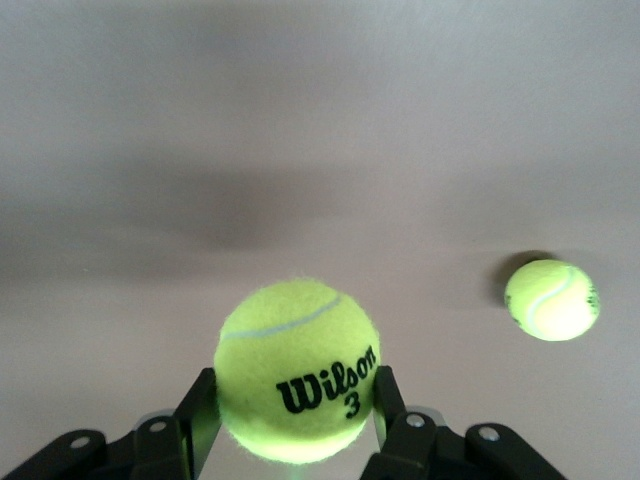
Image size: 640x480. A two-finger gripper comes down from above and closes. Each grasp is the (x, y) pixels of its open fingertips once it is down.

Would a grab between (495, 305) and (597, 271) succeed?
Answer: Yes

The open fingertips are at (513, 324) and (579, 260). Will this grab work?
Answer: Yes

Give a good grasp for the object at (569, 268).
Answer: [[499, 320], [597, 267]]

